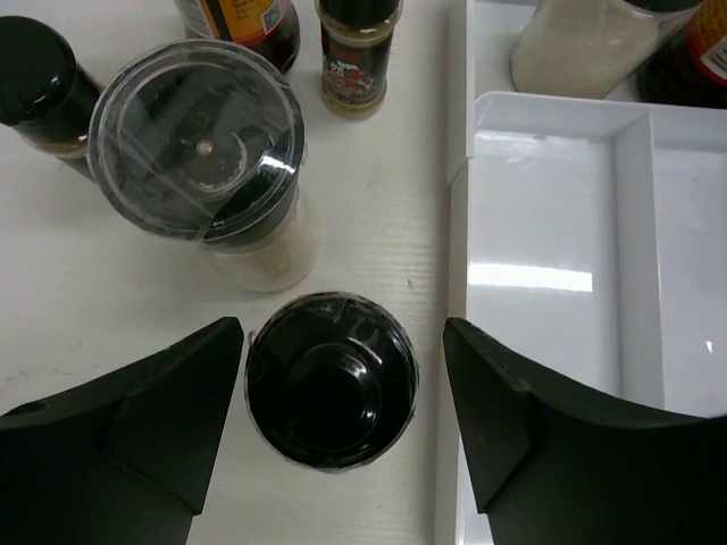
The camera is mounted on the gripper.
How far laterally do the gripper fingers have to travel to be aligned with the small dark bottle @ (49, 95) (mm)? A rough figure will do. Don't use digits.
One hundred six millimetres to the left

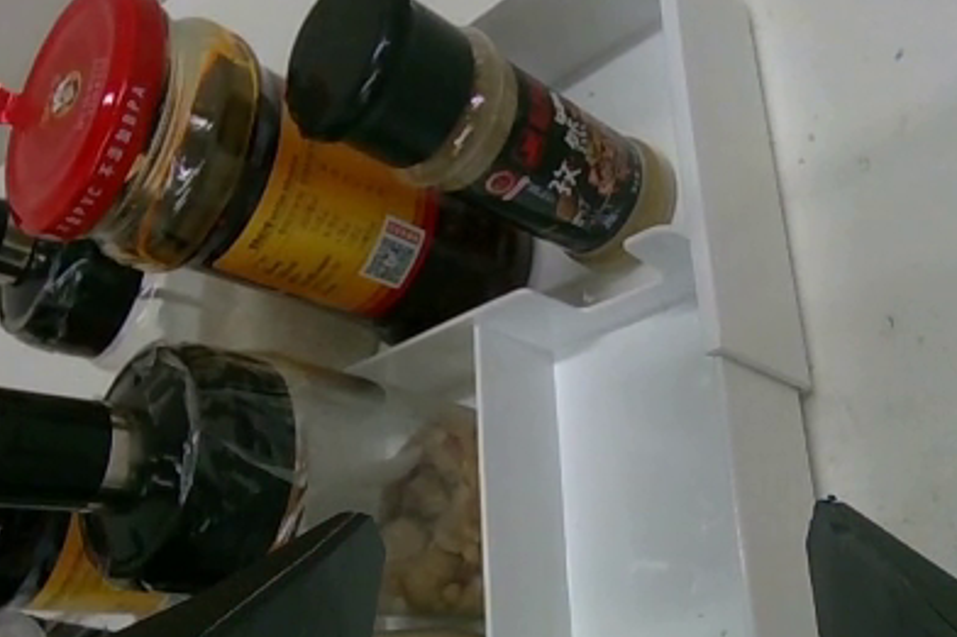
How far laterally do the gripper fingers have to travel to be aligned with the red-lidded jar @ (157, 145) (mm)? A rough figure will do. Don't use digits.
One hundred two millimetres to the left

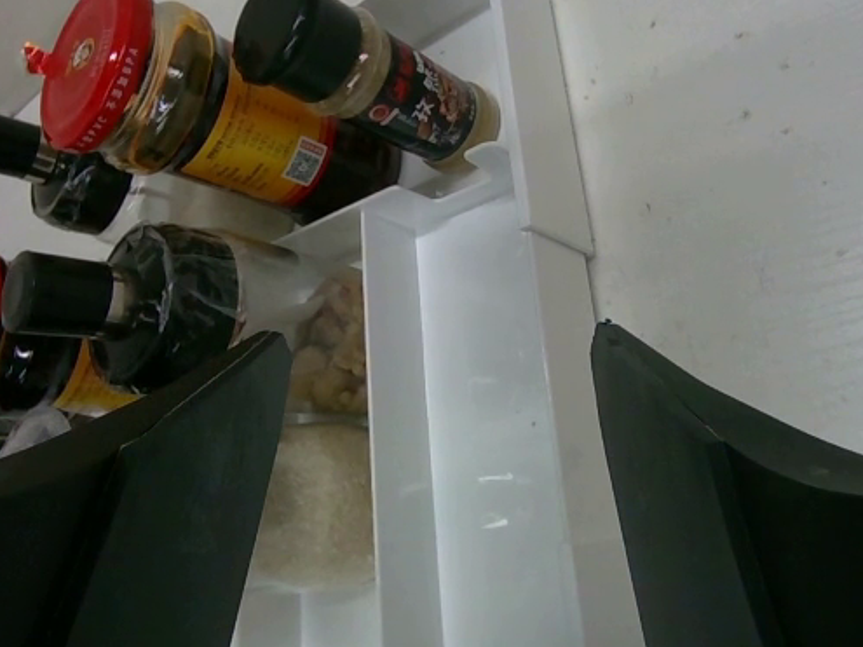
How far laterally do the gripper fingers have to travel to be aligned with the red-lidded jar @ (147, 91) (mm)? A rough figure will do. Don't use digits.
One hundred one millimetres to the left

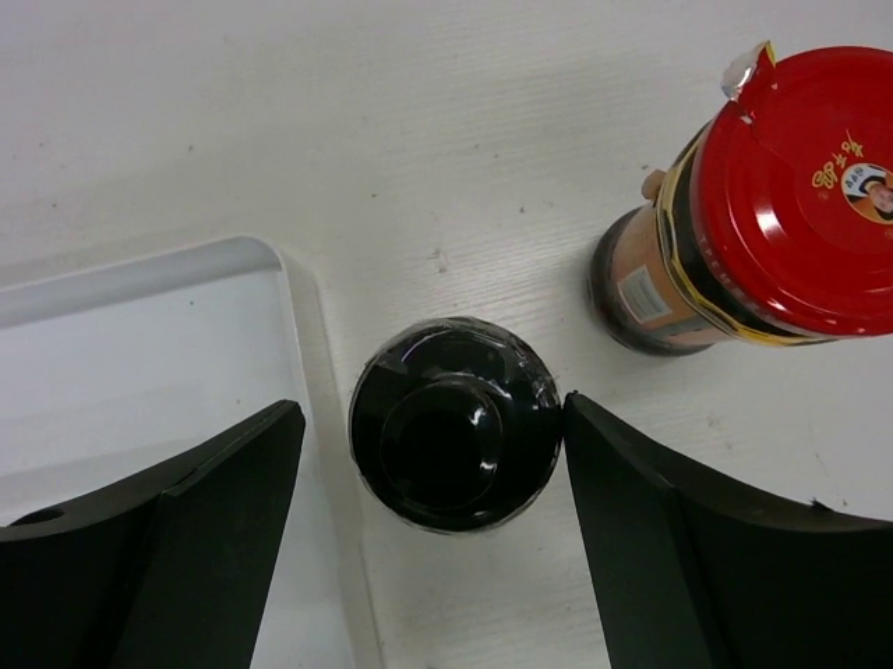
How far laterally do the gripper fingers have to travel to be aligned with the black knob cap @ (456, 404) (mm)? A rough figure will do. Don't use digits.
Seven millimetres to the right

